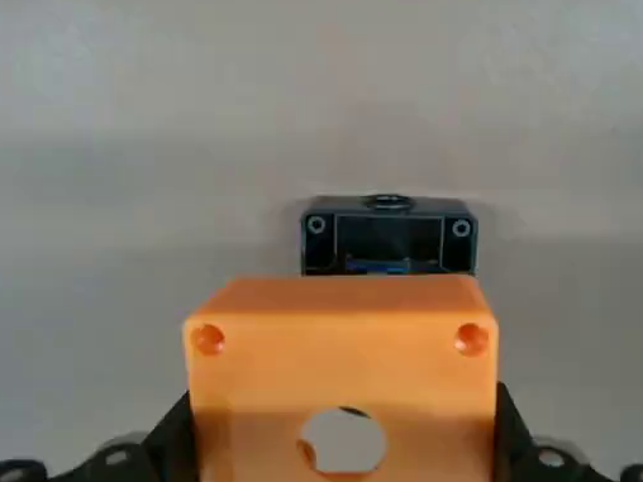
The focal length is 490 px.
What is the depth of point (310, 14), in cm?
20.3
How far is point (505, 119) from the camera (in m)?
0.21
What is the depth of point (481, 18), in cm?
20.2
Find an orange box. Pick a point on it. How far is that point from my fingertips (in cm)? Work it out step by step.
Where the fingertips would meet: at (353, 392), depth ~ 15.6 cm
Orange box: at (282, 349), depth ~ 11.8 cm
Forward = object depth - fingertip depth = 11.8 - 15.6 = -3.8 cm
Right of the fingertips ~ -1.5 cm
Down from the fingertips ~ -2.3 cm
Total distance = sqrt(forward**2 + right**2 + down**2) = sqrt((-3.8)**2 + (-1.5)**2 + (-2.3)**2) = 4.7 cm
